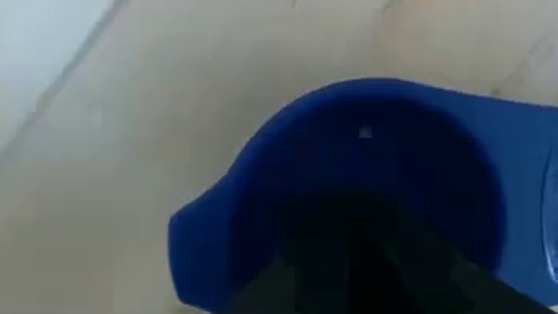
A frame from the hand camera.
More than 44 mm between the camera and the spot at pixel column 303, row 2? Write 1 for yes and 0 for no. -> 1
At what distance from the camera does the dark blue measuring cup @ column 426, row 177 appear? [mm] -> 103
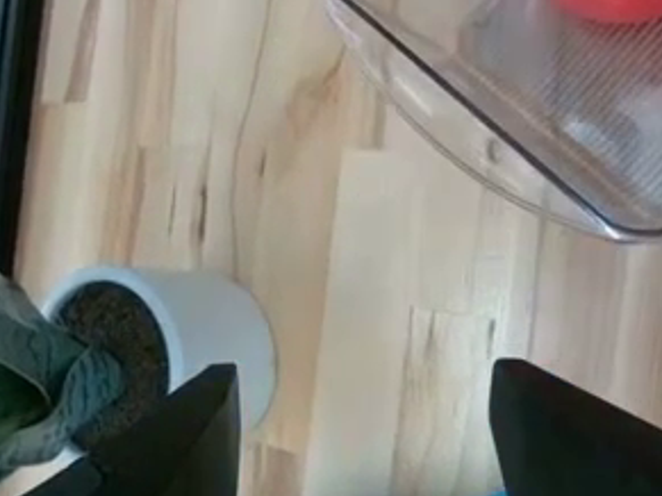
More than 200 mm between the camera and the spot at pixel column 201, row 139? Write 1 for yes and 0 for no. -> 1
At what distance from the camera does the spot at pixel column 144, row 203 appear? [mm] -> 413
